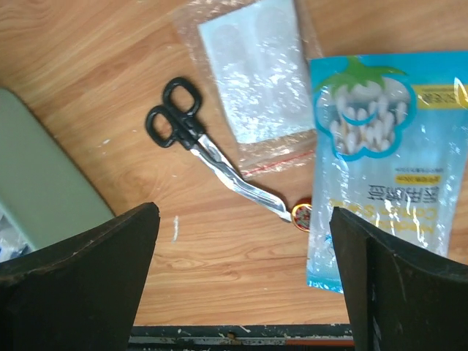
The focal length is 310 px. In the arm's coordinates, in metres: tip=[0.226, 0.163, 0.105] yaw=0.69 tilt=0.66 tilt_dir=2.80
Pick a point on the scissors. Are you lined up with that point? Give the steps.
Scissors: pixel (189, 133)
Going straight down, the gripper lands at: (295, 160)
Offset right in the picture ≈ -0.089 m
Offset up in the picture ≈ 0.015 m
Picture right, in the arm's axes = (cos(yaw), sin(yaw)) = (cos(0.69), sin(0.69)) = (0.771, 0.637)
Picture up, in the arm's axes = (-sin(yaw), cos(yaw)) = (-0.637, 0.771)
Move = offset right * picture right + offset up * picture up = -0.089 * (0.771, 0.637) + 0.015 * (-0.637, 0.771) = (-0.078, -0.045) m
New position = tip + move = (0.226, 0.163) + (-0.078, -0.045) = (0.148, 0.118) m
Length of the move = sqrt((-0.078)^2 + (-0.045)^2) = 0.090 m
Lined up (within 0.02 m)? 0.090 >= 0.02, so no
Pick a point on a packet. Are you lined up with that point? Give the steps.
Packet: pixel (397, 100)
Going straight down, the gripper lands at: (295, 160)
Offset right in the picture ≈ 0.063 m
Offset up in the picture ≈ 0.045 m
Picture right, in the arm's axes = (cos(yaw), sin(yaw)) = (cos(0.69), sin(0.69)) = (0.771, 0.637)
Picture up, in the arm's axes = (-sin(yaw), cos(yaw)) = (-0.637, 0.771)
Move = offset right * picture right + offset up * picture up = 0.063 * (0.771, 0.637) + 0.045 * (-0.637, 0.771) = (0.020, 0.075) m
New position = tip + move = (0.226, 0.163) + (0.020, 0.075) = (0.246, 0.238) m
Length of the move = sqrt(0.020^2 + 0.075^2) = 0.078 m
Lined up (within 0.02 m)? 0.078 >= 0.02, so no
